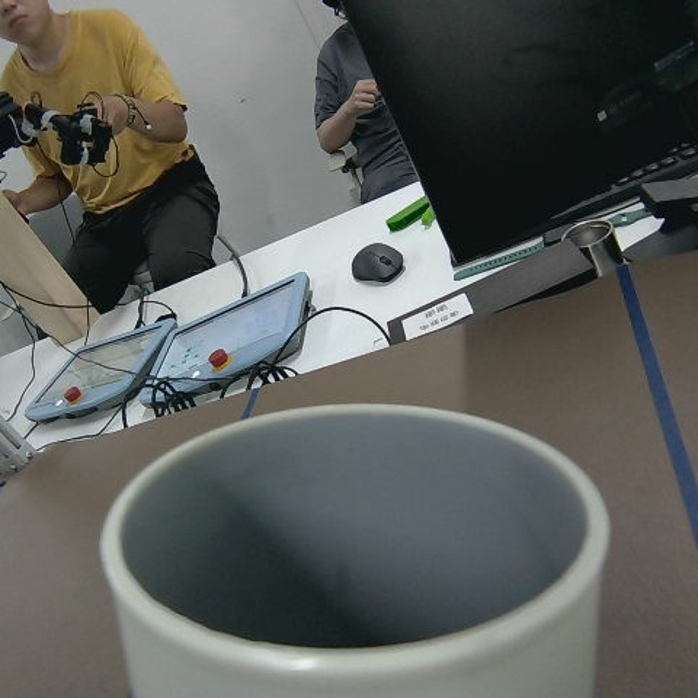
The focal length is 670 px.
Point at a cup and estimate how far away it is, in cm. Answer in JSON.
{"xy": [332, 551], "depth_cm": 15.9}
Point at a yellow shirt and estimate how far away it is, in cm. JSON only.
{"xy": [112, 58], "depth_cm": 178.7}
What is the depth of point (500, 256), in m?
0.940
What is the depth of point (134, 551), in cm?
12.1
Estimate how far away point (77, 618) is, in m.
0.612
